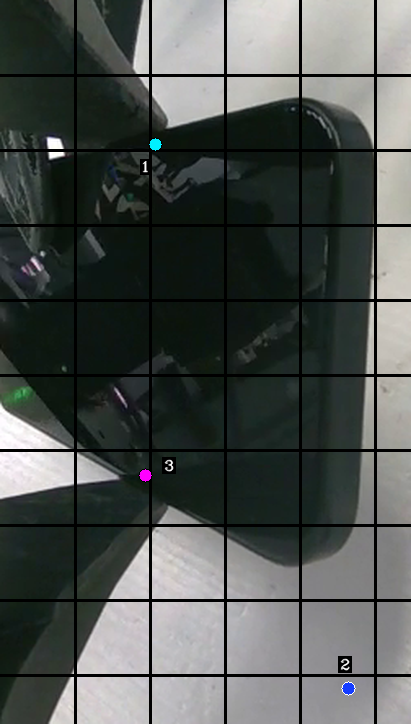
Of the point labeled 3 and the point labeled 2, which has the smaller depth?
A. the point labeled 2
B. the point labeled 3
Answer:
B
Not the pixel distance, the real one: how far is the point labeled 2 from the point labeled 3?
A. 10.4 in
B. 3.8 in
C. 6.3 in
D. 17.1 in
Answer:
B
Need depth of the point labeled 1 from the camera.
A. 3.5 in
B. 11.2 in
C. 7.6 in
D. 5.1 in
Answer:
D
